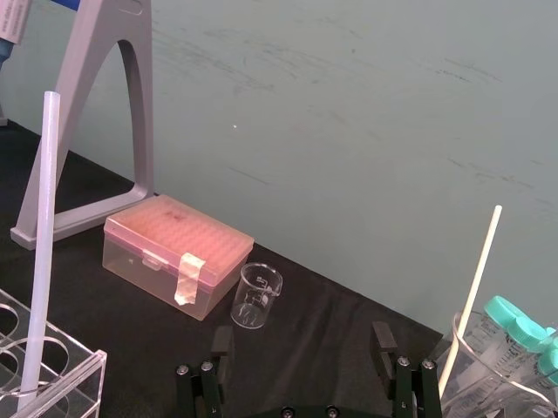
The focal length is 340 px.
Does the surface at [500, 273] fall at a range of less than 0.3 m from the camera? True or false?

False

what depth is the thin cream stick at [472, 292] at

0.273 m

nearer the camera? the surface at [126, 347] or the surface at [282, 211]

The surface at [126, 347]

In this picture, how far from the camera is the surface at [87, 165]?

0.486 m

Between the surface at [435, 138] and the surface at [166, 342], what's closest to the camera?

The surface at [166, 342]

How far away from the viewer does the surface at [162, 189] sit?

0.808 m

